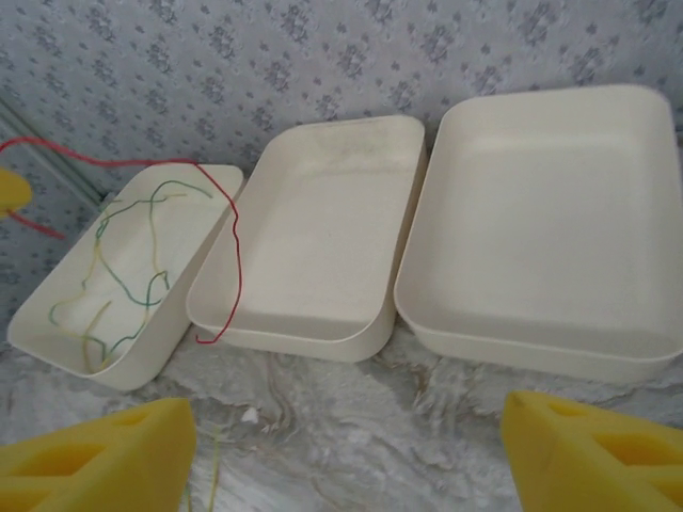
Need depth of the spot at 542,300 from the camera. Use mm. No need to be exact.
450 mm
Depth estimate for the spot at 524,267, please. Use mm. No need to be exact.
480 mm
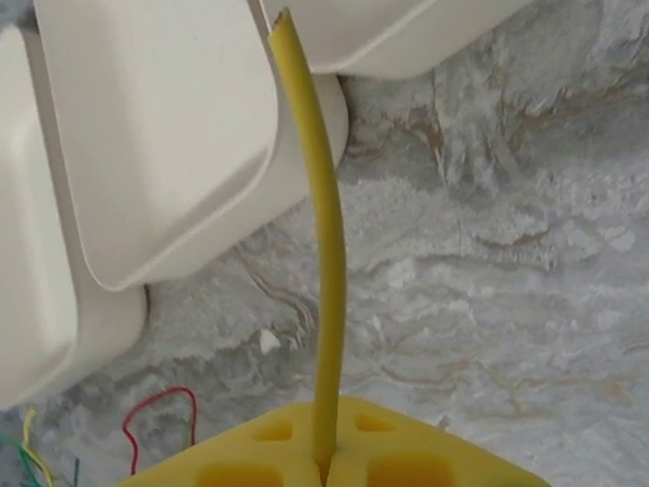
Need depth of the spot at 121,418 from the camera. Use mm. No need to be exact.
591 mm
Depth estimate for the spot at 403,42, please. Use mm. No need to be exact.
272 mm
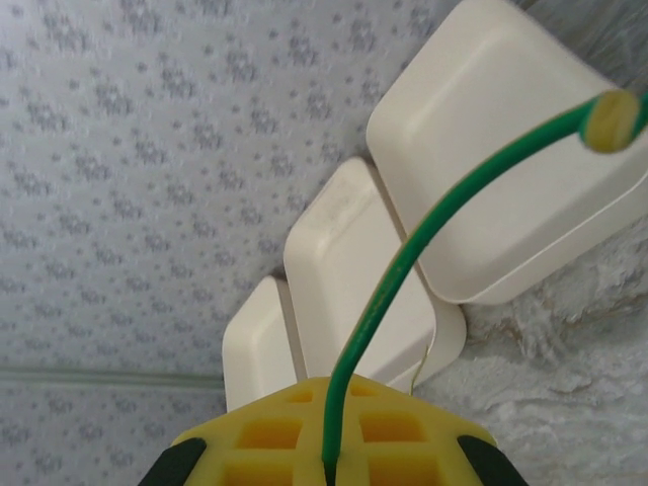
Need depth of the spot at 138,381 from the camera. Use mm. No need to be exact.
955 mm
Depth estimate for the spot at 434,109, please. Use mm. No need to be exact.
621 mm
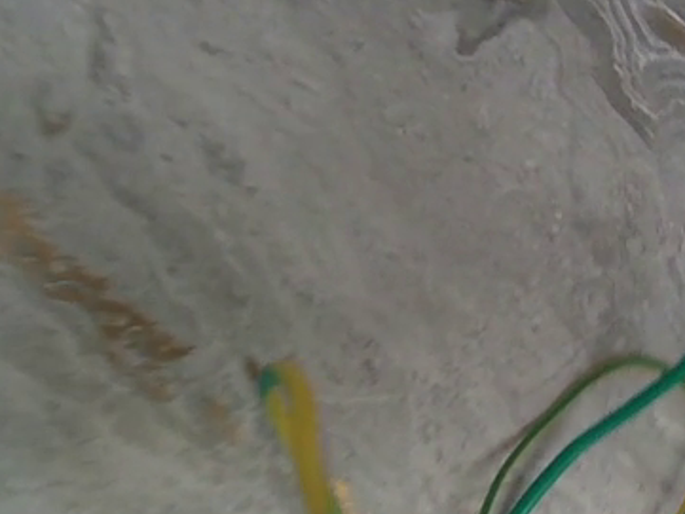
Need depth of the spot at 479,480 from the camera. Use mm. No need to be exact.
133 mm
Depth estimate for the spot at 221,220, please. Use mm. No need to be exact.
118 mm
